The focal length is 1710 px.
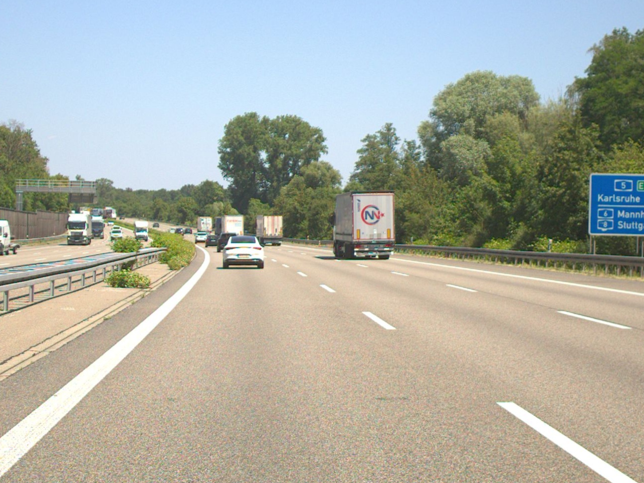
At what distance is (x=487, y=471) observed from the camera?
35.6 feet

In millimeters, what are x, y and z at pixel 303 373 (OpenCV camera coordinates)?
(-209, 1425, 18569)

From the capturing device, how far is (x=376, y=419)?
14.1m

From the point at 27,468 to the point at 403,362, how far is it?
948 centimetres

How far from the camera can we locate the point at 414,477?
10632mm

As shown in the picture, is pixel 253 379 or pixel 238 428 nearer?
pixel 238 428

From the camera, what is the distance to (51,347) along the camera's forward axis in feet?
74.5

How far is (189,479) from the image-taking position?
10.4 meters

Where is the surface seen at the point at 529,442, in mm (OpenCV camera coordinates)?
(1509, 1455, 12472)

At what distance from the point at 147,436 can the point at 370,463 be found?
6.96 feet

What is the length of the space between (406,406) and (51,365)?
571cm

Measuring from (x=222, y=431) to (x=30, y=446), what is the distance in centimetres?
165

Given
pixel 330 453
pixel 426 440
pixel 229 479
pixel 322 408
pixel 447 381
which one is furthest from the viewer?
pixel 447 381

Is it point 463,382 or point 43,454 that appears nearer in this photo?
point 43,454

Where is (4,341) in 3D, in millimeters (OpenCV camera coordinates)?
(-4391, 1380, 23560)

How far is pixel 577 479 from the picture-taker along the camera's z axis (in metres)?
10.7

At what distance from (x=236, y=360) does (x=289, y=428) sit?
23.3ft

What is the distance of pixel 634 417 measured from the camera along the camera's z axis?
14.2 m

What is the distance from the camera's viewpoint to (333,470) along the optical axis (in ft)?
36.2

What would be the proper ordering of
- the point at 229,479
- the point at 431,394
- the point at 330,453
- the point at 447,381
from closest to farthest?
1. the point at 229,479
2. the point at 330,453
3. the point at 431,394
4. the point at 447,381

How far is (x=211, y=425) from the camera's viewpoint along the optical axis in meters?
13.6

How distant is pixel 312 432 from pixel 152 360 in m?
7.41

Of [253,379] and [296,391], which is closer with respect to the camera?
[296,391]
